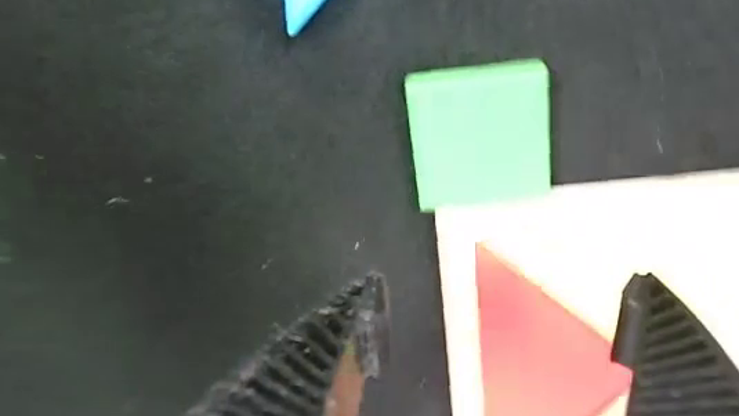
- How far should the jaws open to grab the green square?
- 38 millimetres.
- Need depth of the green square from the camera.
- 168 millimetres.
